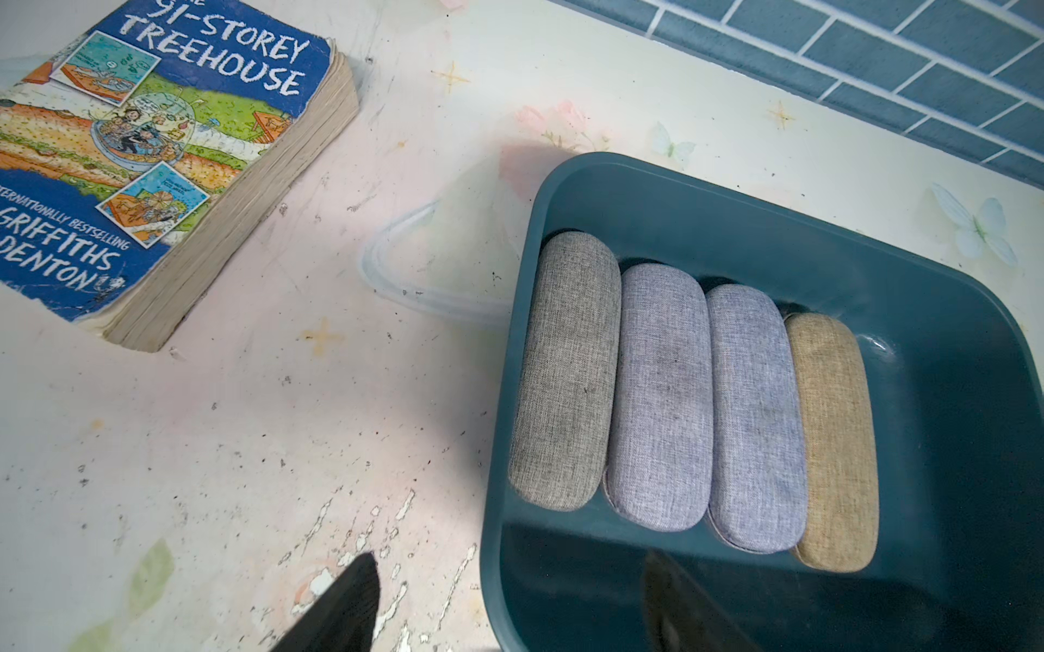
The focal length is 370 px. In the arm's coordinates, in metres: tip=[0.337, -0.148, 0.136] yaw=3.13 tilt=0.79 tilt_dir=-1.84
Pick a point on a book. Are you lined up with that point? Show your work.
Book: pixel (165, 127)
Where the gripper would land if it went straight down: (478, 519)
Offset right in the picture ≈ -0.171 m
Offset up in the picture ≈ 0.186 m
Picture right, in the arm's axes = (cos(yaw), sin(yaw)) = (cos(3.13), sin(3.13)) = (-1.000, 0.012)
Picture up, in the arm's axes = (-sin(yaw), cos(yaw)) = (-0.012, -1.000)
Move = offset right × picture right + offset up × picture up = -0.171 × (-1.000, 0.012) + 0.186 × (-0.012, -1.000) = (0.169, -0.188) m
Goal = tip + move = (0.337, -0.148) + (0.169, -0.188) = (0.506, -0.336) m
Length of the move = √(0.169² + (-0.188)²) = 0.253 m
Lined up (within 0.02 m)? 0.253 ≥ 0.02, so no
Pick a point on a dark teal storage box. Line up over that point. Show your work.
Dark teal storage box: pixel (571, 571)
Where the gripper would land if it went straight down: (478, 519)
Offset right in the picture ≈ 0.067 m
Offset up in the picture ≈ -0.038 m
Picture right, in the arm's axes = (cos(yaw), sin(yaw)) = (cos(3.13), sin(3.13)) = (-1.000, 0.012)
Picture up, in the arm's axes = (-sin(yaw), cos(yaw)) = (-0.012, -1.000)
Move = offset right × picture right + offset up × picture up = 0.067 × (-1.000, 0.012) + (-0.038) × (-0.012, -1.000) = (-0.067, 0.039) m
Goal = tip + move = (0.337, -0.148) + (-0.067, 0.039) = (0.270, -0.109) m
Length of the move = √((-0.067)² + 0.039²) = 0.078 m
Lined up before the move (within 0.02 m)? 0.078 ≥ 0.02, so no
